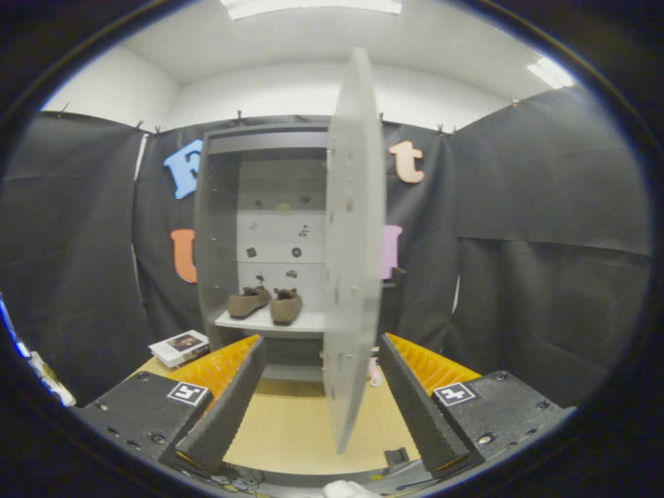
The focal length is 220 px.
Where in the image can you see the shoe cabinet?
(216, 228)

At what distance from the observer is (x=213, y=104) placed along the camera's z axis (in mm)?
985

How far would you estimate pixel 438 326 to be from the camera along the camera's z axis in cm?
117.0

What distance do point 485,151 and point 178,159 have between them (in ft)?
5.604

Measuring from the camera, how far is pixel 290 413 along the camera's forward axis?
1.706 feet

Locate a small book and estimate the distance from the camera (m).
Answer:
[180,347], 0.632 m

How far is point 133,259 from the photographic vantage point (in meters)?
0.911

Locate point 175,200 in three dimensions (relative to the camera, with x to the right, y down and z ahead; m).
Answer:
(-0.845, -0.310, 0.962)

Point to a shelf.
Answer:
(265, 323)

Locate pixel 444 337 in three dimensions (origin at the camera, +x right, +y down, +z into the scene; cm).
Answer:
(72.2, 63.4, 117.6)

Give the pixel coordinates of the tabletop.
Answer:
(292, 429)

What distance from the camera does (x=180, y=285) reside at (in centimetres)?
97.2

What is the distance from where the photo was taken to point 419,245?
44.52 inches

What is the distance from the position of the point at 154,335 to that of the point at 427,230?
1.788 meters

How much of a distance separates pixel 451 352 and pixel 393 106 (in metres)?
1.807

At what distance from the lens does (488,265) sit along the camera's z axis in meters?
0.969

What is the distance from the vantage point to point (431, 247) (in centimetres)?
113.5

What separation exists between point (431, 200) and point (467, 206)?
0.226m
